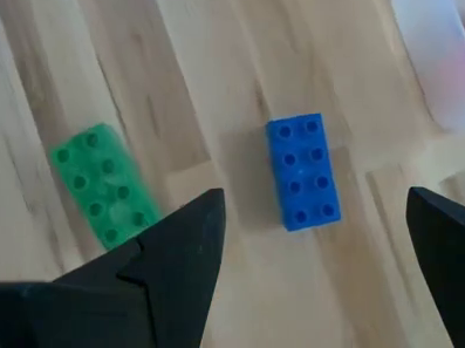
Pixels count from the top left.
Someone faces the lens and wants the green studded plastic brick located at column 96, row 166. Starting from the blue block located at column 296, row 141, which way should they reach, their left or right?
right
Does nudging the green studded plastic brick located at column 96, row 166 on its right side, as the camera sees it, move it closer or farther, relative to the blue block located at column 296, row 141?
farther
